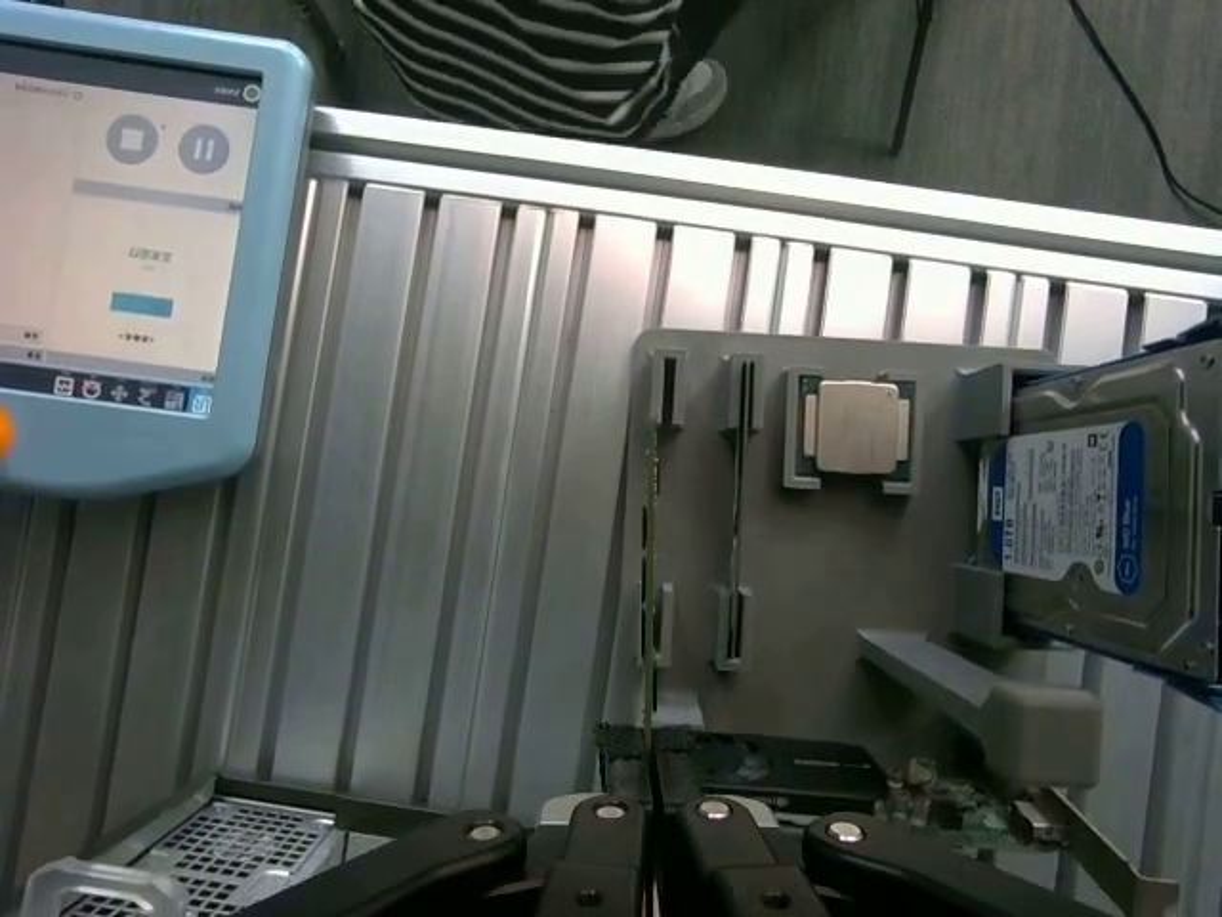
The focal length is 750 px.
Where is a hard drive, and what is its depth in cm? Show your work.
Position in the image: (1100, 495)
Endpoints: (1097, 650), (1102, 365)
Apparent span = sqrt((1102 - 1097)^2 + (650 - 365)^2) = 285 px
Real span: about 10.2 cm
Distance from the camera = focal length * real span / apparent span = 750 * 10.2 / 285 = 26.8 cm
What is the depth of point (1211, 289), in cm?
37.3
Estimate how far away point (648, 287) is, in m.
0.38
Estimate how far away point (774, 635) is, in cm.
35.8
